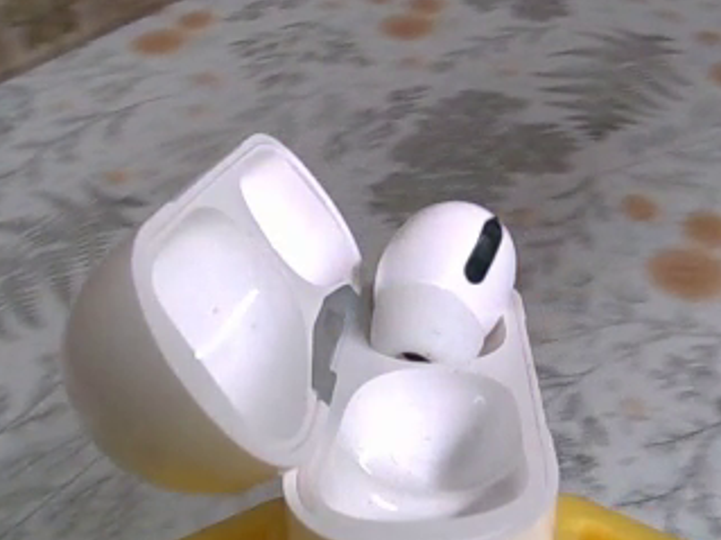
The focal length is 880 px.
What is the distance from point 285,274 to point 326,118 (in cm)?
48.1

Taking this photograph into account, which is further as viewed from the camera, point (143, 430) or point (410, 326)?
point (410, 326)

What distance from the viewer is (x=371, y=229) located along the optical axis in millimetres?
473

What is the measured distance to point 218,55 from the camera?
0.622 metres

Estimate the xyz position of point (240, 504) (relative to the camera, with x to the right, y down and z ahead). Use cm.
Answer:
(-4.6, 9.1, 35.1)

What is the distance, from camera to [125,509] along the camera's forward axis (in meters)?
0.350

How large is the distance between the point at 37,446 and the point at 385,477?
0.336 meters

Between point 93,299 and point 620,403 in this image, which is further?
point 620,403

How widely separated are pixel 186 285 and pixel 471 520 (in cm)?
2.7

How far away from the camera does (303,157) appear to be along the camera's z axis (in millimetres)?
525

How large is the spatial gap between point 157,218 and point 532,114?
1.675ft

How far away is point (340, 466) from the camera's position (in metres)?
0.071

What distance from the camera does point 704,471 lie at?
0.353m

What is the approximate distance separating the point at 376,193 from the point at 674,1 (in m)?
0.339

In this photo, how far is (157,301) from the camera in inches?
2.44

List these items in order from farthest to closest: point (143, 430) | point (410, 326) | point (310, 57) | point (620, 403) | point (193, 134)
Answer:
point (310, 57)
point (193, 134)
point (620, 403)
point (410, 326)
point (143, 430)

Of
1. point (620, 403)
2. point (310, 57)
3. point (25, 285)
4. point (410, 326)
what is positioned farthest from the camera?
point (310, 57)

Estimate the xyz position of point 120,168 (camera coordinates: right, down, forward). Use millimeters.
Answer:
(-140, -60, 522)

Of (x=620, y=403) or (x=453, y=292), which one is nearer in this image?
(x=453, y=292)

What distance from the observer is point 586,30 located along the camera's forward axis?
25.15 inches

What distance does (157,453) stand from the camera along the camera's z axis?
0.206ft

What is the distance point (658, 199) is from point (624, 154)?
4.5 centimetres

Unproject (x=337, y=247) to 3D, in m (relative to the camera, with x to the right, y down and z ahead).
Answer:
(-0.003, -0.003, 0.101)
